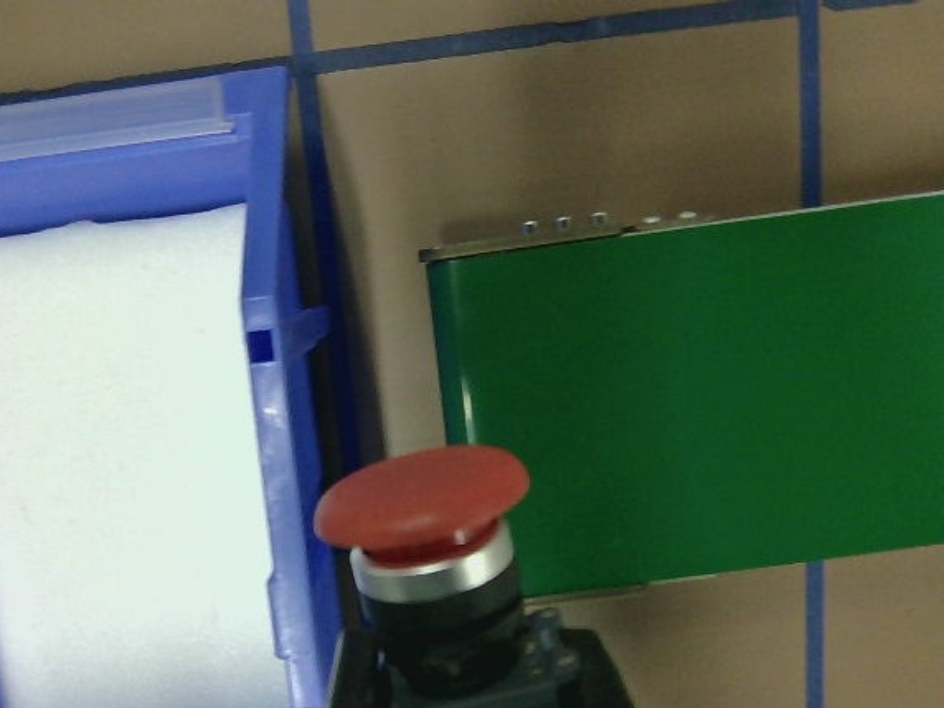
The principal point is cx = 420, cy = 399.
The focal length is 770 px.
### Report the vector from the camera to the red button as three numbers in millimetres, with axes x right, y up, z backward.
(0, -18, -130)

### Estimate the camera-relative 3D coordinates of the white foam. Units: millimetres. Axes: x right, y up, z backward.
(-155, 23, -357)

